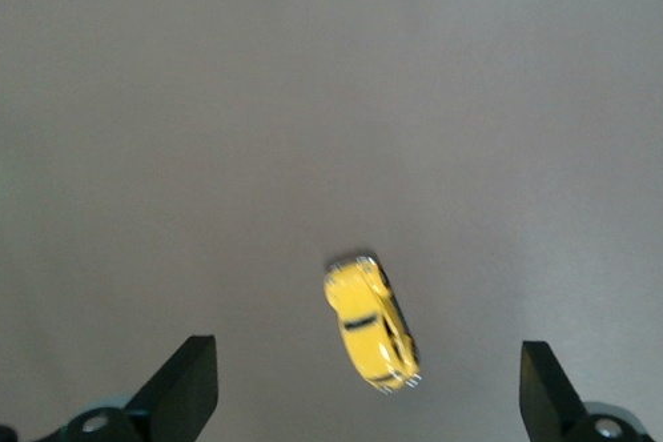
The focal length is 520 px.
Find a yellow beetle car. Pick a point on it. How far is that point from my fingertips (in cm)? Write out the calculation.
Where the fingertips would meet: pixel (369, 368), depth ≈ 16.4 cm
Yellow beetle car: pixel (376, 334), depth ≈ 38.9 cm
Forward = object depth − fingertip depth = 38.9 − 16.4 = 22.5 cm
Right of the fingertips ≈ -0.9 cm
Down from the fingertips ≈ 6.0 cm
Straight-line distance = √(forward² + right² + down²) = √(22.5² + (-0.9)² + 6.0²) = 23.3 cm
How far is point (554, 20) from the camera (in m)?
0.362
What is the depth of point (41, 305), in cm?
46.7
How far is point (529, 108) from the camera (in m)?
0.377
